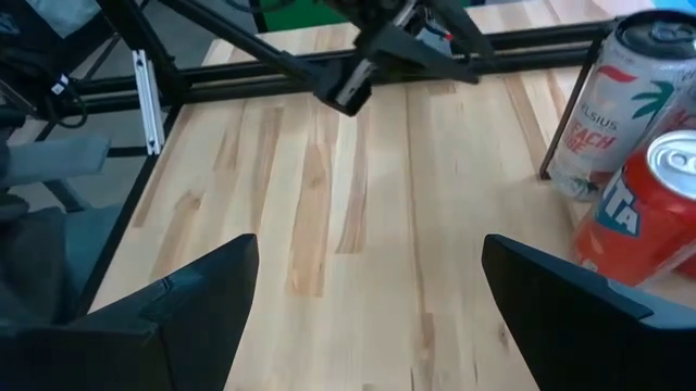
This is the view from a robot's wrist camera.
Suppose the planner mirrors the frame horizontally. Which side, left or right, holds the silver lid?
left
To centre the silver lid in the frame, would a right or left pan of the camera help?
right
